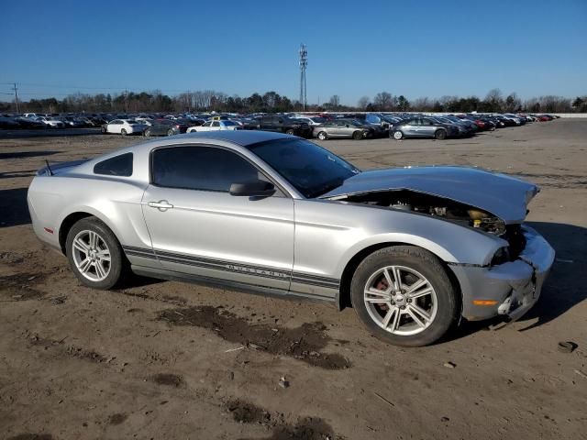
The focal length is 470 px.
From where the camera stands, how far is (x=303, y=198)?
12.2 feet

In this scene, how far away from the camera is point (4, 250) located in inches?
238

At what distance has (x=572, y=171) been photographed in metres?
13.2

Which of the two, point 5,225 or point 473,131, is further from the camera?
point 473,131

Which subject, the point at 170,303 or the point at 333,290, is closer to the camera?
the point at 333,290

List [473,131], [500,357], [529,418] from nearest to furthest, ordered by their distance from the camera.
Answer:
[529,418]
[500,357]
[473,131]

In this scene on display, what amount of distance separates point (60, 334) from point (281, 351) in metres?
1.81

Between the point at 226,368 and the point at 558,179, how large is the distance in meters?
11.3

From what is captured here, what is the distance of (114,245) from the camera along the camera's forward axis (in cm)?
448

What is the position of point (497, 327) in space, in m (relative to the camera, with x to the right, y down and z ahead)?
(1.48, 0.78, 3.44)

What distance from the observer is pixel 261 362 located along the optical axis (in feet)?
10.9

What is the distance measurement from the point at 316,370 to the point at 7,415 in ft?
6.19

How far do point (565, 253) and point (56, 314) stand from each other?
18.0 ft

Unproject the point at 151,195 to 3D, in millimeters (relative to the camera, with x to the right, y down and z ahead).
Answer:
(-1268, -217, 4246)

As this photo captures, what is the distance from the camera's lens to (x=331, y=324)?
12.8 feet

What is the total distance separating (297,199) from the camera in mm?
3719

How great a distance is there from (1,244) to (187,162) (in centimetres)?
371

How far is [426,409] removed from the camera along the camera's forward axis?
278 cm

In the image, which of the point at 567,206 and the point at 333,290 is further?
the point at 567,206

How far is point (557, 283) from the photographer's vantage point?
4.60 metres

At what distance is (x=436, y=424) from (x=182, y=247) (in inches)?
97.9

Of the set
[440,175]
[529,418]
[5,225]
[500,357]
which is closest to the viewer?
[529,418]

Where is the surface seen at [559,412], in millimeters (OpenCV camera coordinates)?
(1525, 1105, 2717)
